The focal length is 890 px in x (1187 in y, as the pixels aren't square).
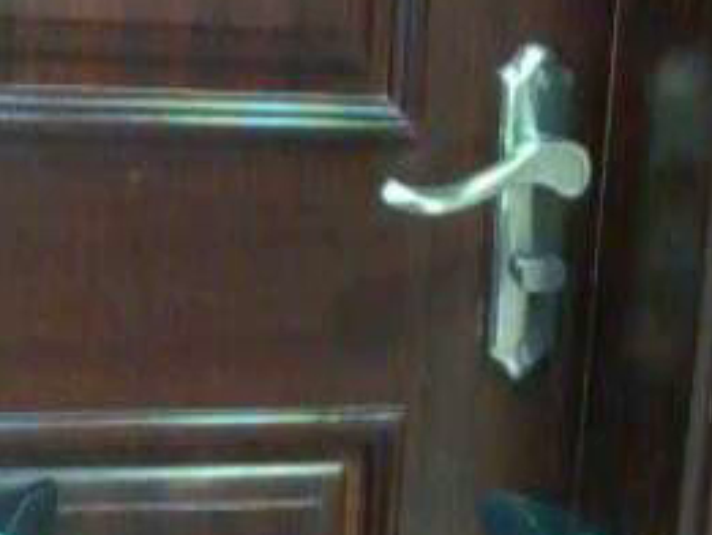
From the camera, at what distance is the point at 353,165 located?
523mm

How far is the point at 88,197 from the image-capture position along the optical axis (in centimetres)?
48.7

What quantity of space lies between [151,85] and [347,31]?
11.5 centimetres

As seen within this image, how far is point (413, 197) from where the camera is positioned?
487mm

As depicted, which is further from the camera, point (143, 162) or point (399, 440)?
point (399, 440)

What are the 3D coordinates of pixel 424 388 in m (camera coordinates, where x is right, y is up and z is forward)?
(0.039, -0.054, 0.558)

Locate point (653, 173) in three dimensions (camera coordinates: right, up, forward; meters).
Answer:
(0.162, 0.041, 0.522)

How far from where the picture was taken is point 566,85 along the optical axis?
544 mm

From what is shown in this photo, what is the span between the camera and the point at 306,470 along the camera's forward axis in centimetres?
54.9

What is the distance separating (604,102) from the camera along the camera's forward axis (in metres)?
0.56

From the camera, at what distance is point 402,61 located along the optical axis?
1.719 ft

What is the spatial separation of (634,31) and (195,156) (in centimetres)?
25.7

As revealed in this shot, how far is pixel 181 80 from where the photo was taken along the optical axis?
1.614 feet

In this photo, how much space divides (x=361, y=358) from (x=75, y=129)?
0.650 ft

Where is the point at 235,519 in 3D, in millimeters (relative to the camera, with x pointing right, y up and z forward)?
(-75, -115, 542)

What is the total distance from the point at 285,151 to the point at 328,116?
30 mm

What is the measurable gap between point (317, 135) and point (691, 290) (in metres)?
0.21

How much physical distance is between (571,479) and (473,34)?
0.22 m

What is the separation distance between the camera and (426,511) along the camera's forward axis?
22.60 inches
